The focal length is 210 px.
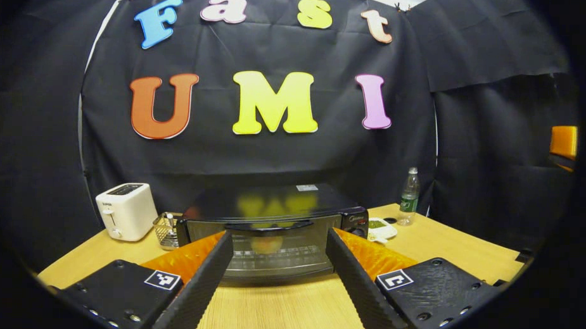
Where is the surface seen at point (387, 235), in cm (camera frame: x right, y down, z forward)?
(26.2, 23.0, 49.0)

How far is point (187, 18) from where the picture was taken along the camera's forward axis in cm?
60.7

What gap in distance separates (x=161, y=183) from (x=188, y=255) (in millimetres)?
701

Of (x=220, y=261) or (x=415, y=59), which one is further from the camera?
(x=415, y=59)

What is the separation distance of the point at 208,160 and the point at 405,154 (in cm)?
87.0

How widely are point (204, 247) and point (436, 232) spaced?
2.077 ft

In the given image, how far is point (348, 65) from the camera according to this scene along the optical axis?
0.794 meters

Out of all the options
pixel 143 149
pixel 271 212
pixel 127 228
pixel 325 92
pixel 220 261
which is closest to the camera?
pixel 220 261

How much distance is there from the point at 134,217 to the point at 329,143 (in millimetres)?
729

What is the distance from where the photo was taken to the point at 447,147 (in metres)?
0.810

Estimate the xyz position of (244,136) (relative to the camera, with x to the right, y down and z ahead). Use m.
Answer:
(-0.176, -0.113, 0.719)

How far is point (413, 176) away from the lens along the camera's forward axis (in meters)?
0.530

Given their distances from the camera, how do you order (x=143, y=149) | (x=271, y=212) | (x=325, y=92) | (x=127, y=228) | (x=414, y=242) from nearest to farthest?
(x=271, y=212) → (x=127, y=228) → (x=414, y=242) → (x=143, y=149) → (x=325, y=92)

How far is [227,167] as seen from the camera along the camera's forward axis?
706mm

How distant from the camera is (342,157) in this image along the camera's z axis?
799 mm

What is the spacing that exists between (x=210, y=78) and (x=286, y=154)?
0.449m

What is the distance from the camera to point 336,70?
79.0 cm

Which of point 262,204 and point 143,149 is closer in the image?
point 262,204

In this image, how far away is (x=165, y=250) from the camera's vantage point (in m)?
0.404

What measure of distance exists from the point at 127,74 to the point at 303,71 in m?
0.784

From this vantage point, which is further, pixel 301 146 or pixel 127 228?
pixel 301 146

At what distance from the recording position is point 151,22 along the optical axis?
549 millimetres

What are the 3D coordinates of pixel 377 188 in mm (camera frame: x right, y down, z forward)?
(389, 133, 870)
